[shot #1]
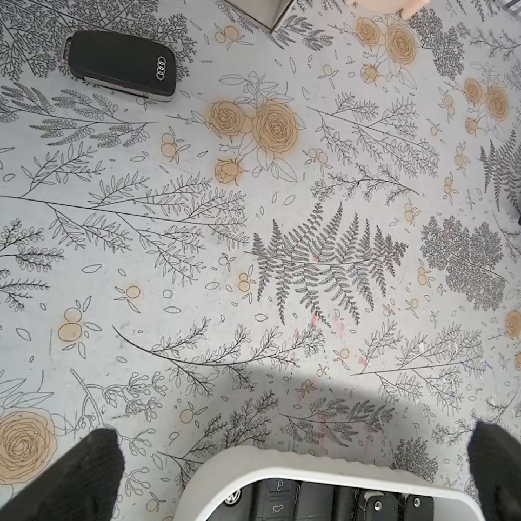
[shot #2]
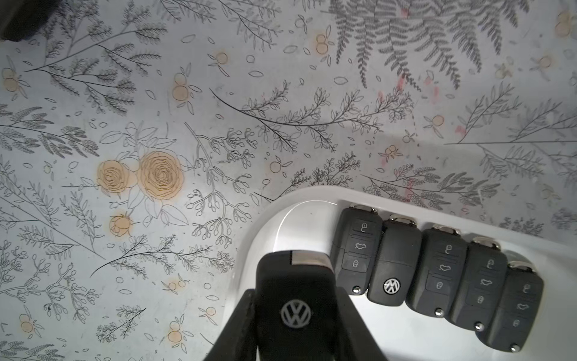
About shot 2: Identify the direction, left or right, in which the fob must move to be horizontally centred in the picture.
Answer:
left
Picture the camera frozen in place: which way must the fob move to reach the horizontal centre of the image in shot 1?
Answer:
right
